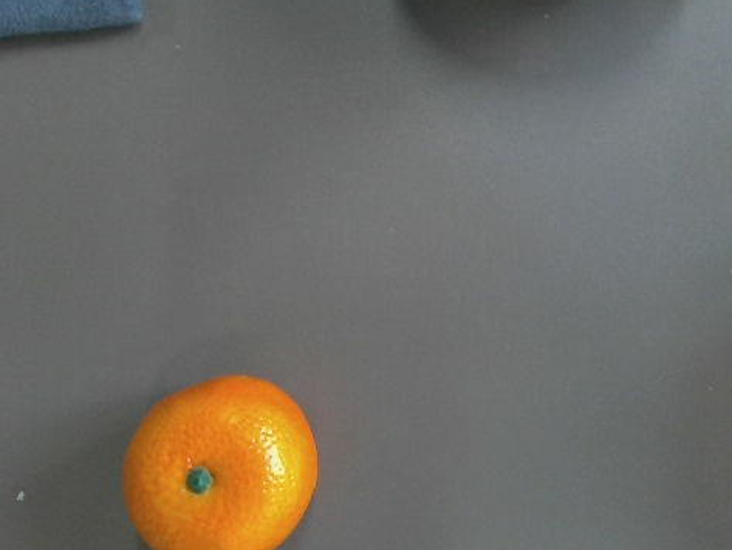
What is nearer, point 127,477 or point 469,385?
point 127,477

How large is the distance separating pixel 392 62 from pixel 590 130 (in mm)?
95

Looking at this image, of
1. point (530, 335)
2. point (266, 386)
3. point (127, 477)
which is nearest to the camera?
point (127, 477)

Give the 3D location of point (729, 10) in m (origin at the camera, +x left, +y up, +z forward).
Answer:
(-0.167, 0.122, 0.321)

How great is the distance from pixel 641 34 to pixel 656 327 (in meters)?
0.13

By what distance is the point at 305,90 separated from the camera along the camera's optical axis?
330 millimetres

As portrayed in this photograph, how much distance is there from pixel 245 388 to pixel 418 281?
8.9 centimetres

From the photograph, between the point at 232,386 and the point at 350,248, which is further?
the point at 350,248

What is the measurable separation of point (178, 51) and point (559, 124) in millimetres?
179

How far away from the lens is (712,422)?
0.30m

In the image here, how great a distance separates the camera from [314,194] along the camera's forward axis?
0.32 m

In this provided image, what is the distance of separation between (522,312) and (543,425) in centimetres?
4.9

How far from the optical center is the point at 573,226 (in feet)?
1.03

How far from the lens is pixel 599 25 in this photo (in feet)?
1.06

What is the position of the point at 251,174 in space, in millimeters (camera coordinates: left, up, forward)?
(52, 46, 326)

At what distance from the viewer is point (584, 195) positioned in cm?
31.5

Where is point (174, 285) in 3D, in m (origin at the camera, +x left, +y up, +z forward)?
(0.085, -0.005, 0.322)

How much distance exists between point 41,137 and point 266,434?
0.592ft

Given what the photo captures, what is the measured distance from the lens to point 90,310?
32.3 cm

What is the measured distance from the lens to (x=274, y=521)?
26.0 cm

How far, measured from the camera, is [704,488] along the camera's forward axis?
0.30 m

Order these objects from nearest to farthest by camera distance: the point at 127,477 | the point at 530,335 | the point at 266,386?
the point at 127,477 < the point at 266,386 < the point at 530,335
